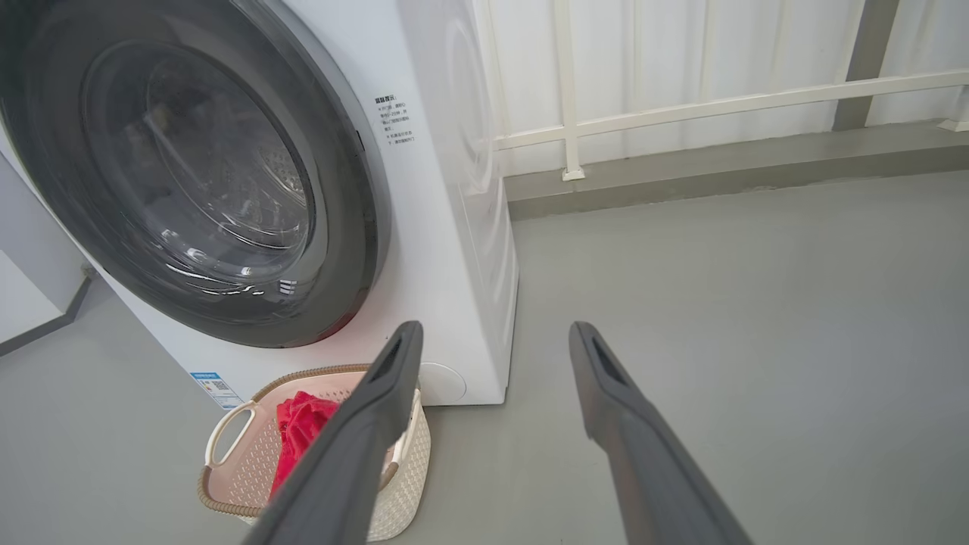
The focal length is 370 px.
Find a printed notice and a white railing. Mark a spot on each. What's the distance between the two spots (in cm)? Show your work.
Printed notice: pixel (210, 381), depth: about 69.3 cm
White railing: pixel (573, 129), depth: about 117.8 cm
Offset in the image plane: about 103.6 cm
Depth offset = 117.8 - 69.3 = 48.5 cm
Straight-line distance = sqrt(offset in the image plane^2 + depth offset^2) = sqrt(103.6^2 + 48.5^2) = 114.4 cm
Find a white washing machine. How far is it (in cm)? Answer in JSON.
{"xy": [247, 142], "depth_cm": 44.6}
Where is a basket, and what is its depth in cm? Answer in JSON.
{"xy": [237, 475], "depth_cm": 51.7}
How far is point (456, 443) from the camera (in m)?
0.60
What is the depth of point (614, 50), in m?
1.11
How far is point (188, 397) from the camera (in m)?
0.86
